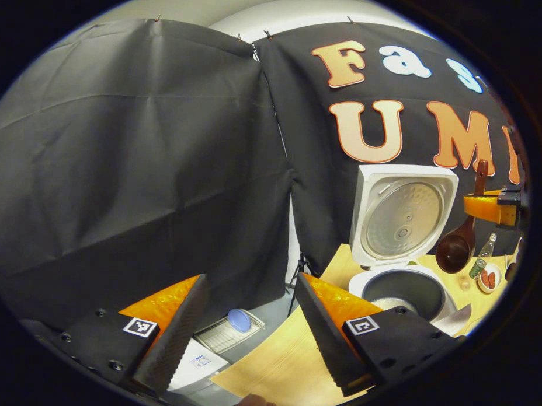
Is point (274,287) farther from the camera than point (176,270), or is it the other way around?

Point (274,287)

Is the white tray at (225,335) farther from the camera than point (117,197), or is it the other way around?

The white tray at (225,335)

Is point (107,111) farther from the camera than point (191,217), or is it the other way around?

Point (191,217)

Is point (304,145) farther from the camera than point (274,293), or is it the other way around?

Point (274,293)

Next, the distance between point (274,293) and the white tray at (225,335).

51.2cm

What distance separates point (304,145) from point (117,197)?

84.2cm

